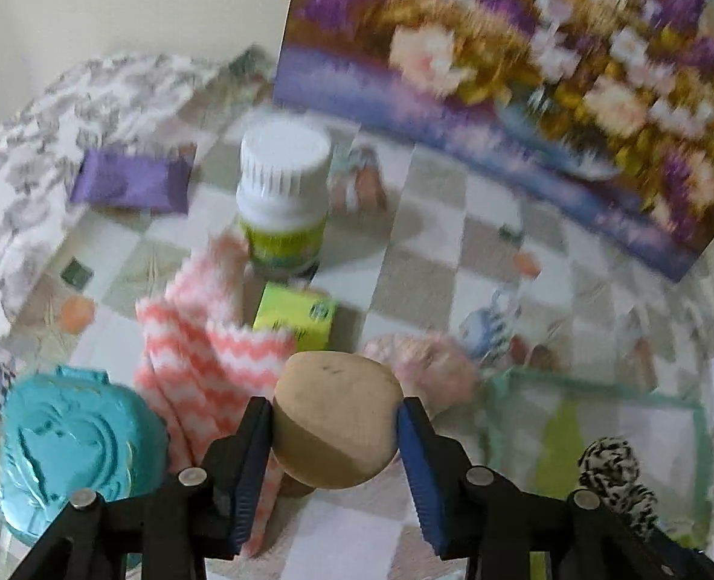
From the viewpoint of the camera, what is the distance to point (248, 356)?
7.49 inches

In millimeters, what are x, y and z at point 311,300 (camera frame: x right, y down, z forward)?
(-29, 6, 234)

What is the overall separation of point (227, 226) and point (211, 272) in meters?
0.084

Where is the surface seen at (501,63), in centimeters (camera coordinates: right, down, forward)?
(14.6, -22.6, 29.8)

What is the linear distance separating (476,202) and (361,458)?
306 millimetres

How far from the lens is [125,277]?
23.8 centimetres

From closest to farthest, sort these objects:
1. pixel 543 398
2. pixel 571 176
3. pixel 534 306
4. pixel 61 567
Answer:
pixel 61 567, pixel 543 398, pixel 534 306, pixel 571 176

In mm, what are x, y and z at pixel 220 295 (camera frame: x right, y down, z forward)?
(-82, 3, 212)

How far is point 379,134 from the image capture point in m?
0.379

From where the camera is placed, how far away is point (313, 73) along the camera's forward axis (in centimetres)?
34.9

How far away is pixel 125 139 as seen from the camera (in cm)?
31.3

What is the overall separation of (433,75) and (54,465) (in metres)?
0.417

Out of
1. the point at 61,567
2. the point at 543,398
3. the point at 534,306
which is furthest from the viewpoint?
the point at 534,306

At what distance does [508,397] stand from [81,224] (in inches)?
14.12

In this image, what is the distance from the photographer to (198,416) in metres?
0.170

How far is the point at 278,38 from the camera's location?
401mm

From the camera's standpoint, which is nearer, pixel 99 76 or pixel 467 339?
pixel 467 339

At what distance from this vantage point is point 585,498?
0.062 metres

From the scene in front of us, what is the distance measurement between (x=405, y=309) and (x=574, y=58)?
308 mm

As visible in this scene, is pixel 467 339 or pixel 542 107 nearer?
pixel 467 339

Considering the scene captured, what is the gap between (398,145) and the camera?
37.5 cm

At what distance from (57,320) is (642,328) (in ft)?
1.811

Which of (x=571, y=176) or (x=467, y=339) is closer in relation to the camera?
(x=467, y=339)
